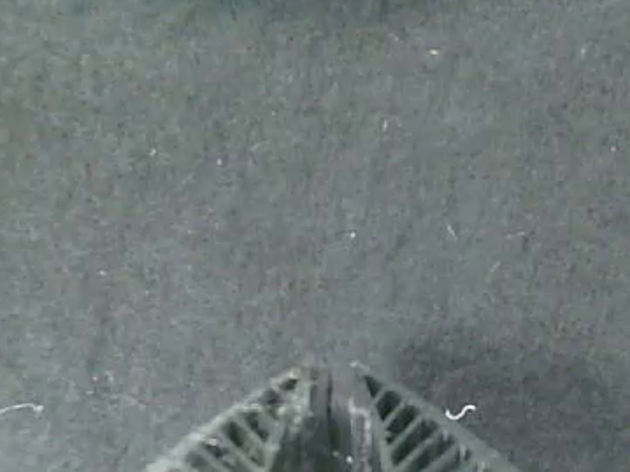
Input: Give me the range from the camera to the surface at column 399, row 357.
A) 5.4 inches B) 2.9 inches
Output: A
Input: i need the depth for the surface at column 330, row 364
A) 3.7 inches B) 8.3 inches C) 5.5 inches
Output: C
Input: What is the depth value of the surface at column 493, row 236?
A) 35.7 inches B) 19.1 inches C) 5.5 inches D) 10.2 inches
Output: C
